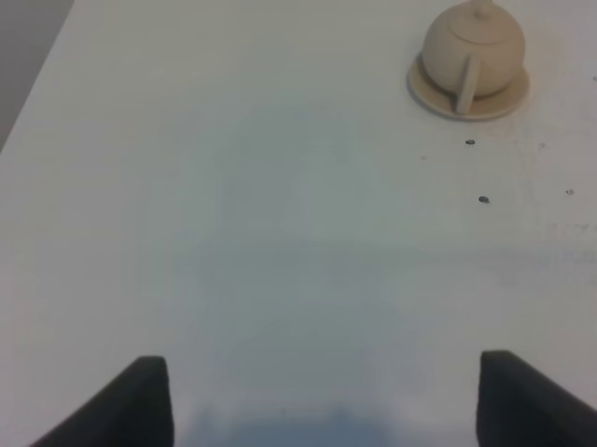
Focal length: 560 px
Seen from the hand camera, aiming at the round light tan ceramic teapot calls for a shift up.
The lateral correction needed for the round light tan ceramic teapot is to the right.
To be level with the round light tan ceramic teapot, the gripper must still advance 38 cm.
